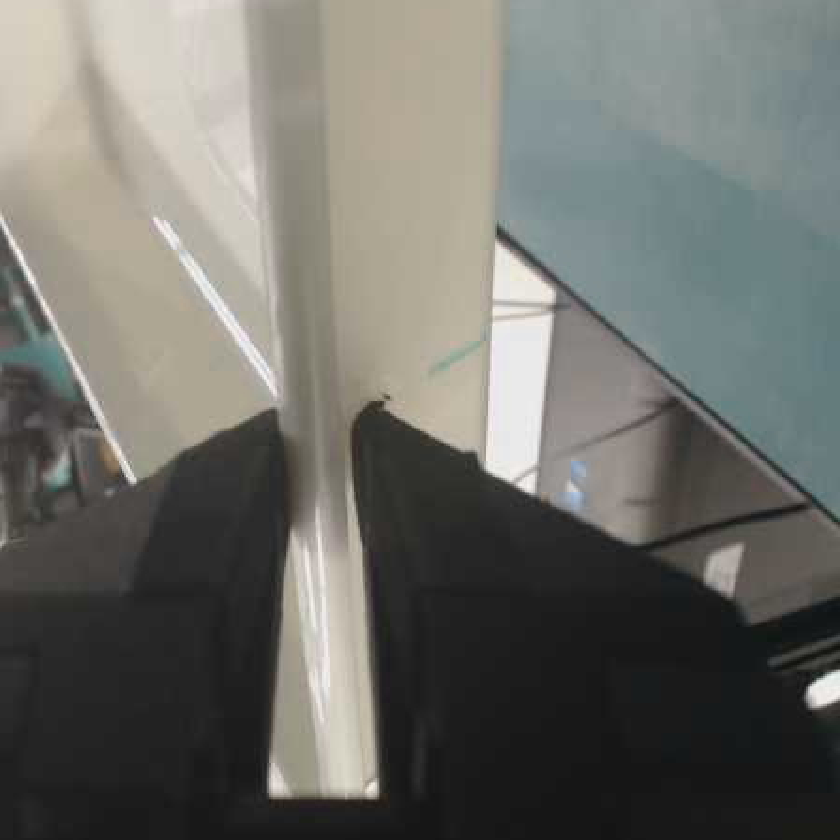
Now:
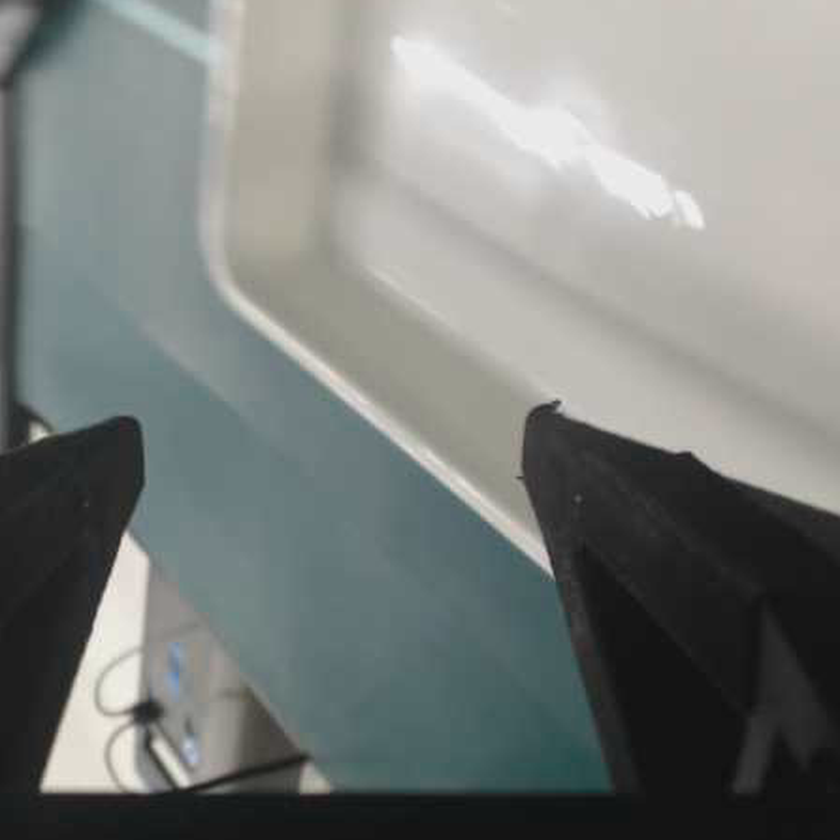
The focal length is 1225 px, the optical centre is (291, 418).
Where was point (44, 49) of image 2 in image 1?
out of view
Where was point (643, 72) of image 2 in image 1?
out of view
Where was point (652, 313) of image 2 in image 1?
out of view
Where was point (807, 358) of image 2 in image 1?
out of view
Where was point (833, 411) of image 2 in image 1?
out of view
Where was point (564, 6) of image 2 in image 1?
out of view
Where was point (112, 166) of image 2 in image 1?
out of view
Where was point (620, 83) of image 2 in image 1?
out of view
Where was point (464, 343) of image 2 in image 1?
out of view
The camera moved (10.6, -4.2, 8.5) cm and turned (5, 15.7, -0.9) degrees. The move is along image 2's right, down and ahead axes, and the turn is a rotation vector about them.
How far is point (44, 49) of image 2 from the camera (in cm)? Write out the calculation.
Match in image 1: out of view, so can't triangulate
Depth ≈ 63.5 cm
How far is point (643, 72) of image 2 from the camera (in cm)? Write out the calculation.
Match in image 1: out of view, so can't triangulate
Depth ≈ 33.4 cm
